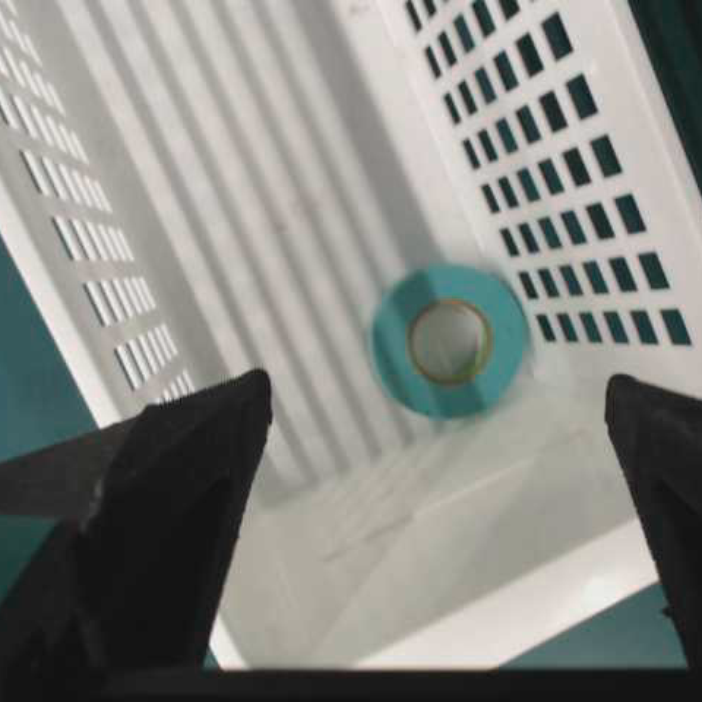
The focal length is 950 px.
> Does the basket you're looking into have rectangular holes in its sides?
Yes, its sides have rows of rectangular holes.
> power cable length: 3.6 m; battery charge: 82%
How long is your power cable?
3.6 m
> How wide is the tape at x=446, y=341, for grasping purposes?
5.3 centimeters
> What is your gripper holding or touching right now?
Nothing, it looks empty.
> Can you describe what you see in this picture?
I see a roll of teal tape lying in a white plastic basket with slotted sides, with my black gripper fingers at the edges of the view.
